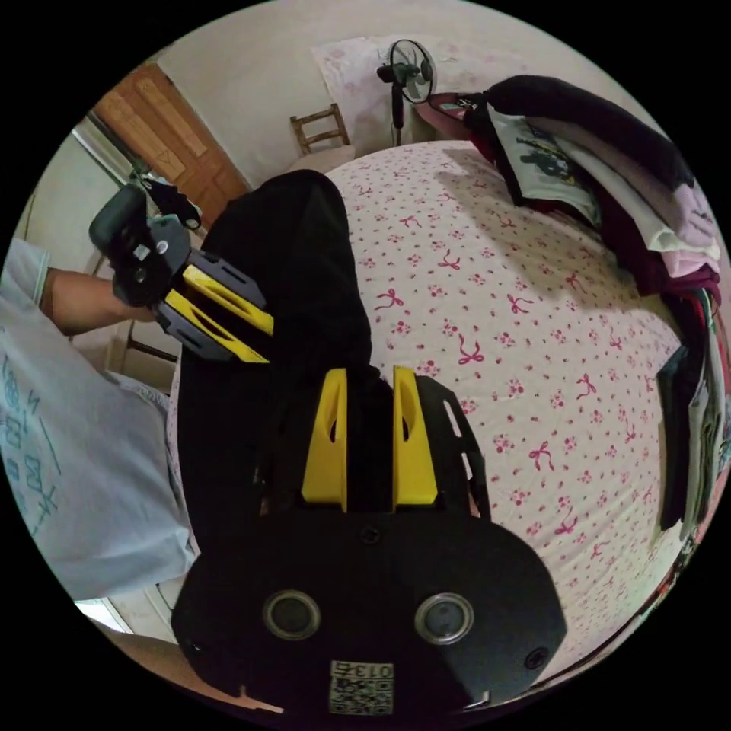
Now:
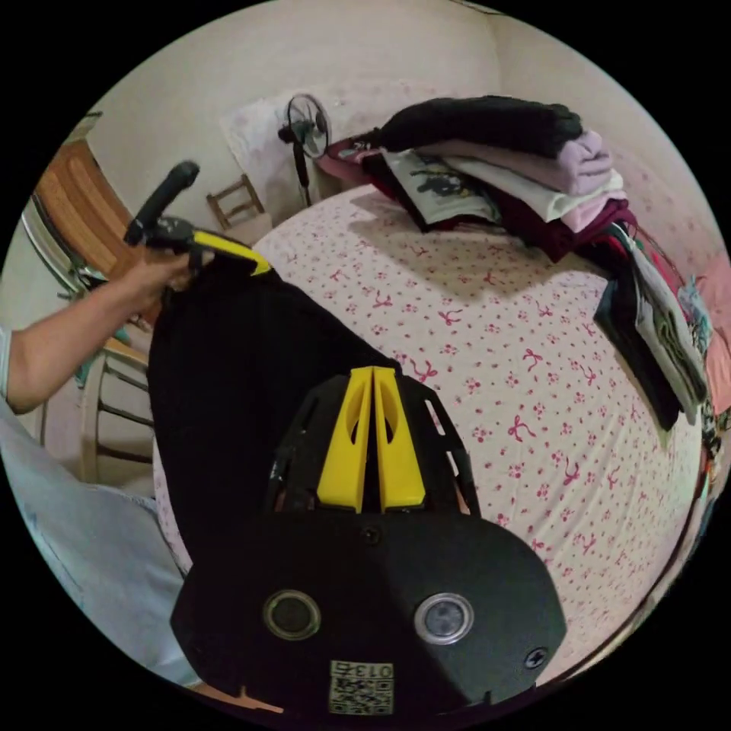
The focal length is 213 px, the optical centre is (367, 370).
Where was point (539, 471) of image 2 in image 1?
[540, 508]
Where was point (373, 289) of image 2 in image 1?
[444, 246]
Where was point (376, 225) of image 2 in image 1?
[465, 182]
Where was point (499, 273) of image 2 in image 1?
[584, 280]
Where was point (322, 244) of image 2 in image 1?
[401, 185]
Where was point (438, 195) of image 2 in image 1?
[542, 172]
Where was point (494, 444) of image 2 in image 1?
[511, 460]
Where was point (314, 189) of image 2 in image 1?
[406, 132]
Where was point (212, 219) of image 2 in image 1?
[293, 141]
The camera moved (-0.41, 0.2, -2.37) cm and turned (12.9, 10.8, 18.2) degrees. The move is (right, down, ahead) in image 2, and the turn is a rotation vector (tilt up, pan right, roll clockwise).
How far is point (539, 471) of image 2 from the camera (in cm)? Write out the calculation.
In image 1: (540, 508)
Lens distortion: too large to triangulate
Depth by eye ≈ 17.4 cm
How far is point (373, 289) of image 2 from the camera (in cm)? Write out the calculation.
In image 1: (444, 246)
Lens distortion: too large to triangulate
Depth by eye ≈ 30.8 cm
